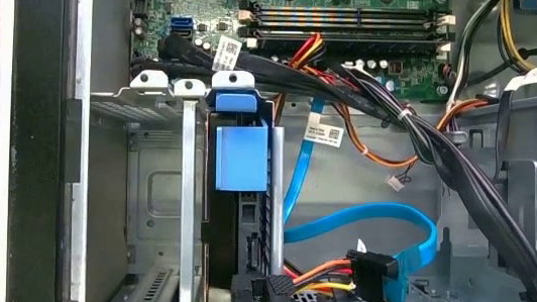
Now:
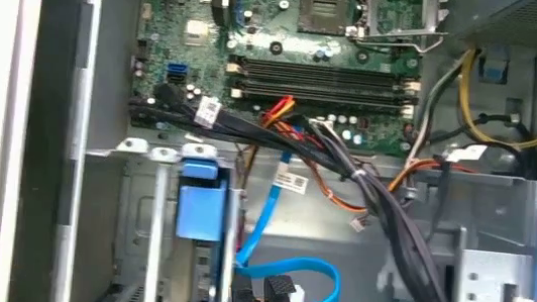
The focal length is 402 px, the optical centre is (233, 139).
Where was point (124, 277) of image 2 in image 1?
[140, 265]
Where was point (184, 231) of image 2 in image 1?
[224, 182]
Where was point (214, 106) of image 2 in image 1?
[234, 47]
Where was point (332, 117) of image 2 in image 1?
[360, 63]
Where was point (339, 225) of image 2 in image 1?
[376, 186]
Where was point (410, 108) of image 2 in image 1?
[447, 44]
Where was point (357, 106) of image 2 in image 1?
[388, 47]
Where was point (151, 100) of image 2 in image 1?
[156, 59]
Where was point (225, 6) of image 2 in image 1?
out of view
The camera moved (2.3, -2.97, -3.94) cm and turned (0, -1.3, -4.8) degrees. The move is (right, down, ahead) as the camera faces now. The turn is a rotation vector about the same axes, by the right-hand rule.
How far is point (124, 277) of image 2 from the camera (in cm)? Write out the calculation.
In image 1: (140, 265)
Lens distortion: small
With the camera's turn undone = (140, 265) rotated by (0, 1.3, 4.8) degrees = (139, 257)
Parallax in y = 257 - 277 = -20 px
Pixels from centre = 257 - 139 = 118 px
Depth = (focal length * move down - pixels from centre * move ahead) / parallax = (402 * (-2.97) - 118 * (-3.94)) / (-20) = (-1193.94 - (-464.92)) / (-20) = -729.02 / (-20) = 36.5 cm
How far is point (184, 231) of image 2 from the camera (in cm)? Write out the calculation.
In image 1: (224, 182)
Lens distortion: small
With the camera's turn undone = (224, 182) rotated by (0, 1.3, 4.8) degrees = (230, 181)
Parallax in y = 181 - 231 = -50 px
Pixels from centre = 181 - 139 = 42 px
Depth = (focal length * move down - pixels from centre * move ahead) / parallax = (402 * (-2.97) - 42 * (-3.94)) / (-50) = (-1193.94 - (-165.48)) / (-50) = -1028.46 / (-50) = 20.6 cm
